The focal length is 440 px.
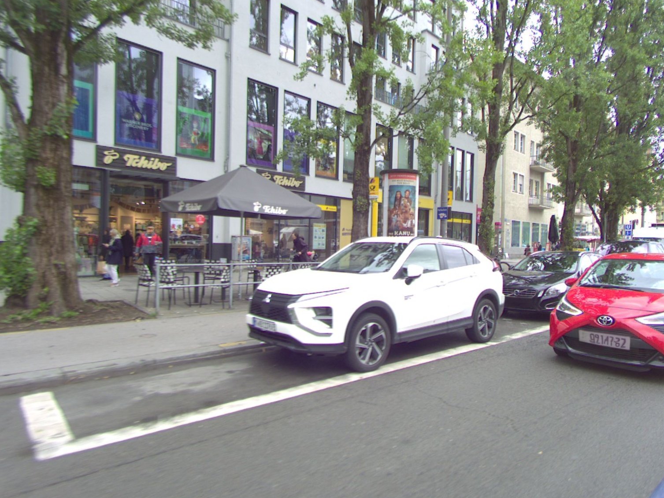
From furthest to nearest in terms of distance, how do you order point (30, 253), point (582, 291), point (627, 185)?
point (627, 185) → point (30, 253) → point (582, 291)

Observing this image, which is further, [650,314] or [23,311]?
[23,311]

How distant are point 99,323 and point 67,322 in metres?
0.63

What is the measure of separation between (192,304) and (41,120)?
167 inches

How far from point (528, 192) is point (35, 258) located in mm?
44598

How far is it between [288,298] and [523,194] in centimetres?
4288

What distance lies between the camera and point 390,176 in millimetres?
16091

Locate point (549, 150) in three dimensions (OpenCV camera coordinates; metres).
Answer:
(12.33, -5.39, 24.56)

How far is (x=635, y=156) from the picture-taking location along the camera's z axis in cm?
2547

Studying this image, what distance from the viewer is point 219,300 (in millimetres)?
9870

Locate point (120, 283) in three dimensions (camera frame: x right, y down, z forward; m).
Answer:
(-6.20, 0.96, 12.92)

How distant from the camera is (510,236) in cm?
4106

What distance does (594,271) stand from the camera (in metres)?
6.42

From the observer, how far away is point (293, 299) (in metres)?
5.09

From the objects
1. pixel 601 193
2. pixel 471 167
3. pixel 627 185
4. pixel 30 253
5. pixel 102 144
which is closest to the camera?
pixel 30 253

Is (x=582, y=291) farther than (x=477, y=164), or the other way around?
(x=477, y=164)

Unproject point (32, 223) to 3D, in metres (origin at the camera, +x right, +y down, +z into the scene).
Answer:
(-5.07, -0.41, 7.50)

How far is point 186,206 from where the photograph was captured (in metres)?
9.65

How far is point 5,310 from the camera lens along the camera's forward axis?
7.50 meters

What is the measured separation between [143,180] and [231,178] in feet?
32.9

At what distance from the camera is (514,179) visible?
4153 cm

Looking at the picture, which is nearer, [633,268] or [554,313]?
[554,313]

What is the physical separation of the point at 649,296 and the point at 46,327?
28.2 feet
